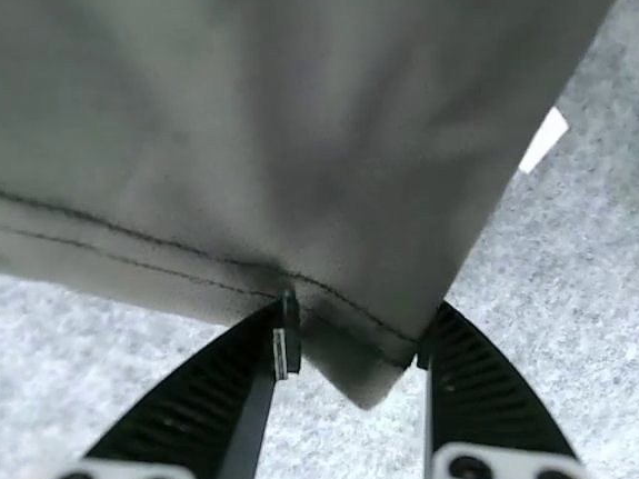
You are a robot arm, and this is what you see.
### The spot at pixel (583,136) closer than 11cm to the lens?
Nope

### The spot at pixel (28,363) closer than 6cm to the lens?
Nope

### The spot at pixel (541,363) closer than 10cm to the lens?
Nope

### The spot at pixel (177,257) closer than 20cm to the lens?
Yep

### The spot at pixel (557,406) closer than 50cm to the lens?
Yep

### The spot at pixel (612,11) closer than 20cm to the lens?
Yep

